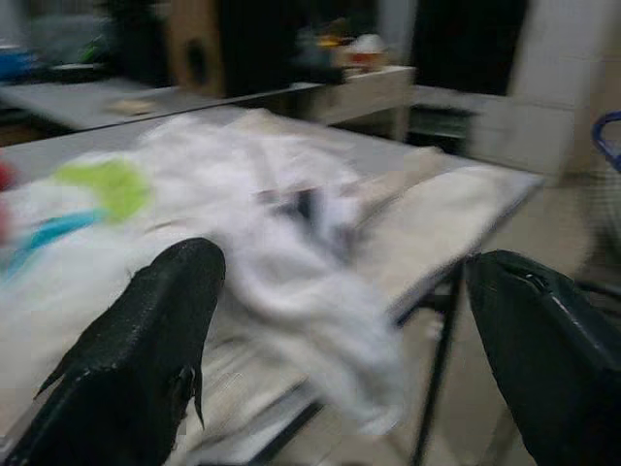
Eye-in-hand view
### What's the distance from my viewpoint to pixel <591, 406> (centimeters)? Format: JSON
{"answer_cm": 6.1}

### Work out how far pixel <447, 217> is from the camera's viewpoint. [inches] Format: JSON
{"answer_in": 16.1}

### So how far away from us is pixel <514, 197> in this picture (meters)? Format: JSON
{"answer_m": 0.498}

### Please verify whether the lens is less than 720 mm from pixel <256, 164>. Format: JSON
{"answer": true}

